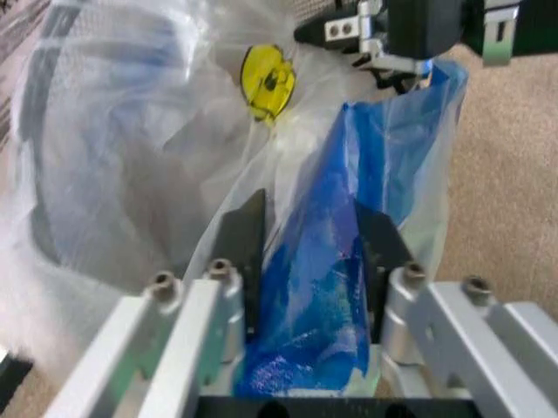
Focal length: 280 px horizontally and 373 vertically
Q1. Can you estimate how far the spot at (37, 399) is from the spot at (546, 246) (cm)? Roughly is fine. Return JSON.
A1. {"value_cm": 85}

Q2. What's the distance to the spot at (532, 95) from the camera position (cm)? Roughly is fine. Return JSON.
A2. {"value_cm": 52}

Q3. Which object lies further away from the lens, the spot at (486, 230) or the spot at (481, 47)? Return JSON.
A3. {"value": "spot at (486, 230)"}

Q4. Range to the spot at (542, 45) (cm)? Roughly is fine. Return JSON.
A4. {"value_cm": 14}

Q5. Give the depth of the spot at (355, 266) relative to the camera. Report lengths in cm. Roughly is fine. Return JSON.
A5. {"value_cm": 11}

